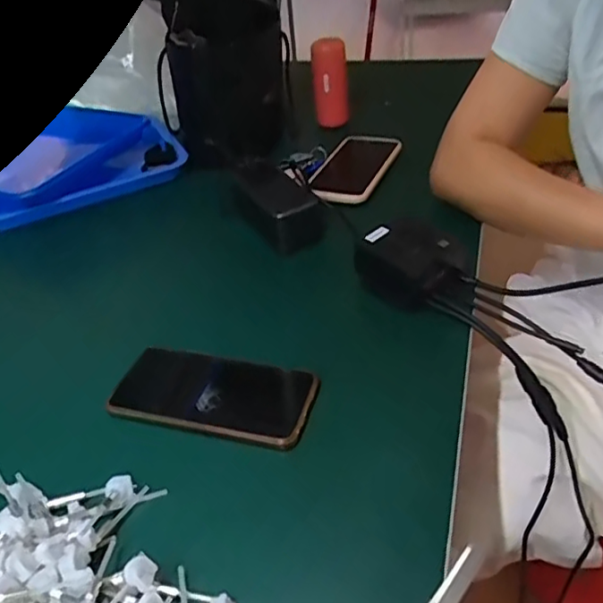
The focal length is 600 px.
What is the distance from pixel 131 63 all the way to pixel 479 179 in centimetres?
52.5

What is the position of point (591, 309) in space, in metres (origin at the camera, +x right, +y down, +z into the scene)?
(0.331, 0.010, 0.682)

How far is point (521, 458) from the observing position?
594mm

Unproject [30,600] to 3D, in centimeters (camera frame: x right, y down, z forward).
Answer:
(-15.2, 16.9, 33.7)

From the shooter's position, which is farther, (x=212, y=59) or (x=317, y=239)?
(x=212, y=59)

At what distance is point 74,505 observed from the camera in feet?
1.344

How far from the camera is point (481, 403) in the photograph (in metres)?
0.655

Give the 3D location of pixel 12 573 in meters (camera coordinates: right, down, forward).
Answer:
(-0.170, 0.160, 0.352)

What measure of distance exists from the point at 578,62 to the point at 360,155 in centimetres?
34.7

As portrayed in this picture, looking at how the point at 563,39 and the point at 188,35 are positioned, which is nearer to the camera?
the point at 563,39

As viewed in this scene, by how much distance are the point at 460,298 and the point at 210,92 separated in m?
0.422

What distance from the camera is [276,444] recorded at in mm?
447

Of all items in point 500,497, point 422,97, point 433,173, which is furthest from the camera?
point 422,97

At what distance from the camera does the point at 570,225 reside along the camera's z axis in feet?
1.930

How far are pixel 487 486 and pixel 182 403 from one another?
2.144ft

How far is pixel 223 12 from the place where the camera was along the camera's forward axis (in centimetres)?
70.7

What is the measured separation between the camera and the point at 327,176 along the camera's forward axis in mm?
946

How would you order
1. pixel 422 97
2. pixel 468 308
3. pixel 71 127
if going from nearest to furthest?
pixel 468 308 → pixel 422 97 → pixel 71 127

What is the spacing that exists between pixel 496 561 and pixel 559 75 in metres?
0.497

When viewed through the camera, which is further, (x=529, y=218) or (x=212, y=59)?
(x=212, y=59)

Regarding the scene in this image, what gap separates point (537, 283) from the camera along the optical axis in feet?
2.506

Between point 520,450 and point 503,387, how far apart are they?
0.079m

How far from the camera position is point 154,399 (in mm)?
1110
